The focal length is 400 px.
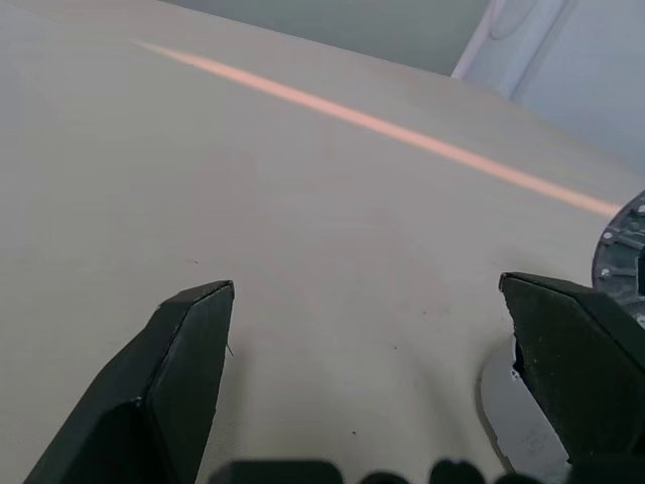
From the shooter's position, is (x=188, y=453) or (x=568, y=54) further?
(x=568, y=54)

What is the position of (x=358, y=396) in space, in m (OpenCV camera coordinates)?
(0.014, 0.059, 0.156)

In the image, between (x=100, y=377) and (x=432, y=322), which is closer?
(x=100, y=377)

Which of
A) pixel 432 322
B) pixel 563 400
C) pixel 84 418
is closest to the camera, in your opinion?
pixel 84 418

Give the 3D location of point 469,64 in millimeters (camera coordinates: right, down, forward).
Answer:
(377, -470, 1029)

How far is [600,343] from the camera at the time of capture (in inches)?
2.67

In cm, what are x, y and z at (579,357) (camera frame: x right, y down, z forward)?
(4.7, 2.1, 7.3)

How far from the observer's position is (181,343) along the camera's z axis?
0.229ft

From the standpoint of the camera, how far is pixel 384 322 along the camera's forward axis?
0.19 meters

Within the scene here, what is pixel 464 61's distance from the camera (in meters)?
1.03

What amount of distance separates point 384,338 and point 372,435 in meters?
0.05

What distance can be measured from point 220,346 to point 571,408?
73 mm

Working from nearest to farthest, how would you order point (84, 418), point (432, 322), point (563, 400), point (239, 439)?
point (84, 418)
point (563, 400)
point (239, 439)
point (432, 322)

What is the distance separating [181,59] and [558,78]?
2.945 feet

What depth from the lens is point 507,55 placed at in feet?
3.19

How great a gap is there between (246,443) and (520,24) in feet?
3.69

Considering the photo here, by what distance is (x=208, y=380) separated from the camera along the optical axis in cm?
8.1

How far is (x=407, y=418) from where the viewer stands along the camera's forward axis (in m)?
0.15

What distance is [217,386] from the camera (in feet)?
0.29

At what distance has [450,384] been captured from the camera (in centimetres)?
17.5

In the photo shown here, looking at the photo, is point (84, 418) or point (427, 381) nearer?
point (84, 418)

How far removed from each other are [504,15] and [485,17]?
1.77 inches
